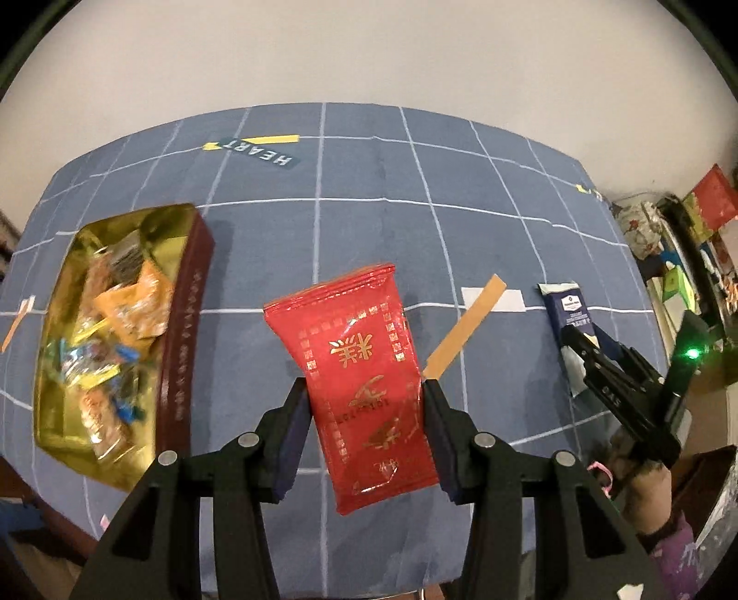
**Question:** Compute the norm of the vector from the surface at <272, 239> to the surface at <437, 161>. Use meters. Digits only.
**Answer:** 0.239

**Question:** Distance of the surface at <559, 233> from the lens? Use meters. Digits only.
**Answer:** 0.317

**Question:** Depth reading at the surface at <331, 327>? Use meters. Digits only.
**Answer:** 0.112

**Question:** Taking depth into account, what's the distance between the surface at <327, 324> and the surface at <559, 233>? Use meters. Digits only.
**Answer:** 0.365

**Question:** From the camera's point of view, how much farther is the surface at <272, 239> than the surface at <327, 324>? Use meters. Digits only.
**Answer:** 0.142

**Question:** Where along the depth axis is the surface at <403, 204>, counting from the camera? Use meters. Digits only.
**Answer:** 0.291

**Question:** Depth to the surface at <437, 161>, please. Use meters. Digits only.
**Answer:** 0.332

